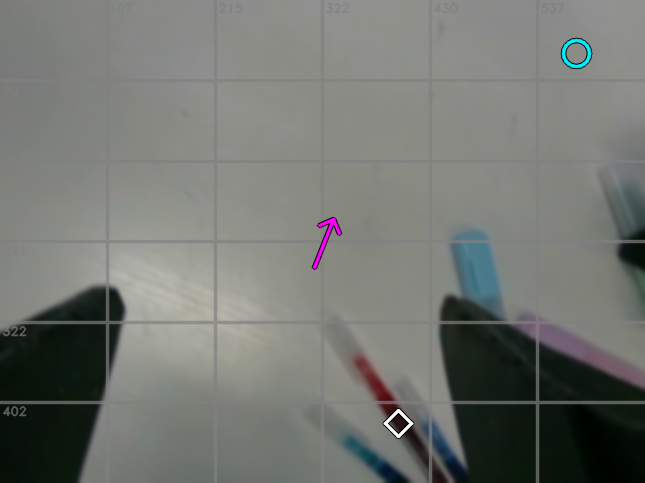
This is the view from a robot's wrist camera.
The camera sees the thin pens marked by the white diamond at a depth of 36.8 centimeters.
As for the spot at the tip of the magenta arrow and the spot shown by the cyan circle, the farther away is the spot shown by the cyan circle.
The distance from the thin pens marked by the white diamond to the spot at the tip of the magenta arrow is 13.4 centimeters.
